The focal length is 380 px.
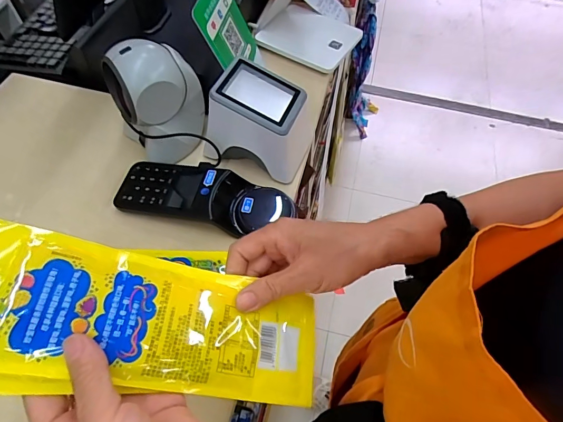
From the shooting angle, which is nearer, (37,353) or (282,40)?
(37,353)

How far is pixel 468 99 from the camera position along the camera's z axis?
1.999 m

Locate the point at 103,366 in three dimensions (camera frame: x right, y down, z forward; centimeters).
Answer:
(-10.2, 8.9, 21.5)

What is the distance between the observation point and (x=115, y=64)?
1.346ft

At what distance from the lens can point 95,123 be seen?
1.798 ft

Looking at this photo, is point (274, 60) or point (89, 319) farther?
point (274, 60)

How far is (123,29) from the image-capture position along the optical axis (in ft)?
1.883

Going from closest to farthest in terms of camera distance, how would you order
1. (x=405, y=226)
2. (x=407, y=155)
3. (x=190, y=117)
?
(x=405, y=226)
(x=190, y=117)
(x=407, y=155)

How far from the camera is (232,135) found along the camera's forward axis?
1.536 feet

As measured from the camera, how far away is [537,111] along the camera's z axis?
2046mm

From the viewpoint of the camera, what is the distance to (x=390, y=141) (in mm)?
1734

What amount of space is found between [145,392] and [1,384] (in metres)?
0.078

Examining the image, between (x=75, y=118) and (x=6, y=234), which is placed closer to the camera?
(x=6, y=234)

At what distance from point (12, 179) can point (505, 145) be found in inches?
73.89

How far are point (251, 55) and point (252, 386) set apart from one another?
491 mm

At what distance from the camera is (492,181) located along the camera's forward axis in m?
1.724

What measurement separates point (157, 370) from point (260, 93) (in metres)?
0.363

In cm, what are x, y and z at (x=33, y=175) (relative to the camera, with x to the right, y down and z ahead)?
(-33.1, -4.8, 50.3)

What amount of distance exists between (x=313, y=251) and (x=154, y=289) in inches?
4.65

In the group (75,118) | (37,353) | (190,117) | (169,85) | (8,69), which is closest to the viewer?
(37,353)

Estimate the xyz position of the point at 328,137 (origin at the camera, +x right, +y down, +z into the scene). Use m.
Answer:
(0.139, -0.219, 1.121)

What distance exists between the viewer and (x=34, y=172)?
0.506 m

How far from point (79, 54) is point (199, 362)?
0.522 m
